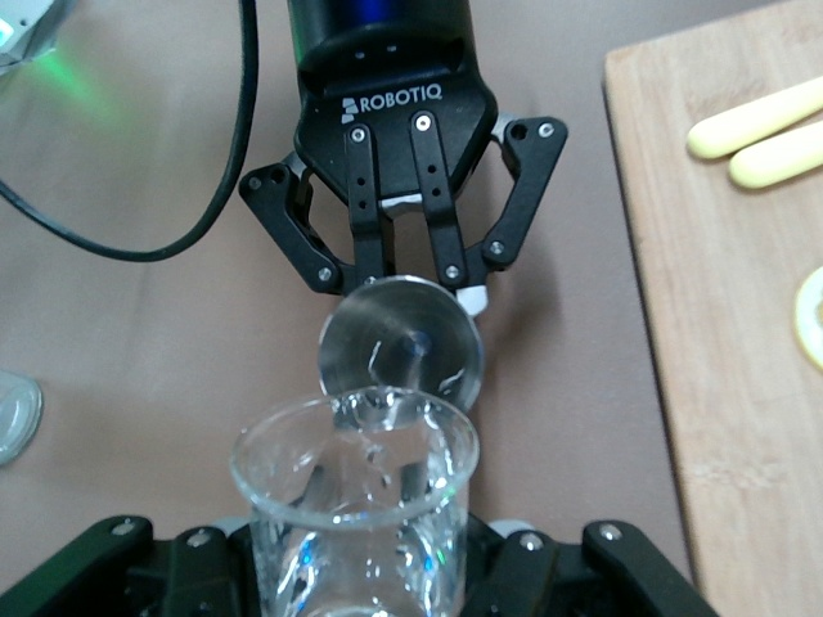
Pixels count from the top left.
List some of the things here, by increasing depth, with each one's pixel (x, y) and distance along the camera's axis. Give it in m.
- yellow stick: [788, 154], 0.222 m
- wooden cutting board: [723, 266], 0.223 m
- yellow stick: [723, 134], 0.236 m
- clear plastic lid: [21, 397], 0.379 m

